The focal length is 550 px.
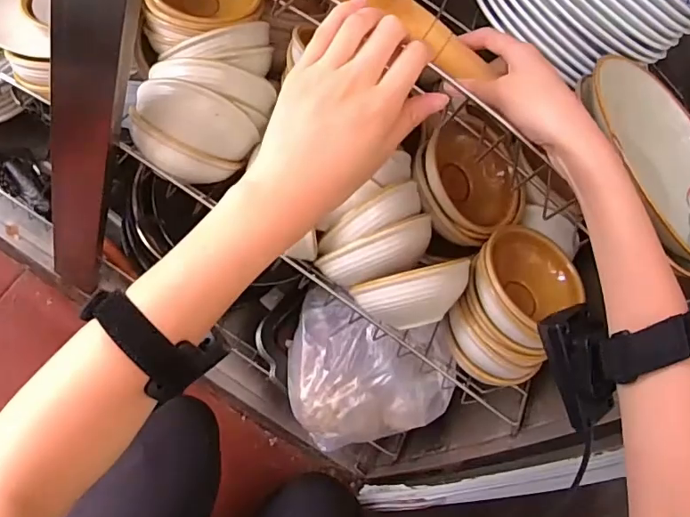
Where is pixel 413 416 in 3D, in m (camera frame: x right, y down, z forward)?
(0.101, 0.204, 0.712)

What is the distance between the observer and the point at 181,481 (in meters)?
0.548

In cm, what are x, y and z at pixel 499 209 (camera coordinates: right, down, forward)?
(18.4, -5.5, 62.2)

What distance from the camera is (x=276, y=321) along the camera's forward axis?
75.6 cm

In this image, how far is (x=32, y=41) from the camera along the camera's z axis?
0.462m

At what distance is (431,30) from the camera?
365mm

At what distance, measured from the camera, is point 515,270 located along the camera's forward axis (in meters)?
0.578

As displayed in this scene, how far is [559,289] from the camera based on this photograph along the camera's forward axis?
0.574m

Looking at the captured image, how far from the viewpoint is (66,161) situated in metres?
0.510

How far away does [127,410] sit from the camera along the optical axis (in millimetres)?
255

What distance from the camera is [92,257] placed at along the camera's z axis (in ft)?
2.130

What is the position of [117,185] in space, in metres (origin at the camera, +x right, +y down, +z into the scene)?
(-0.316, -0.106, 0.720)
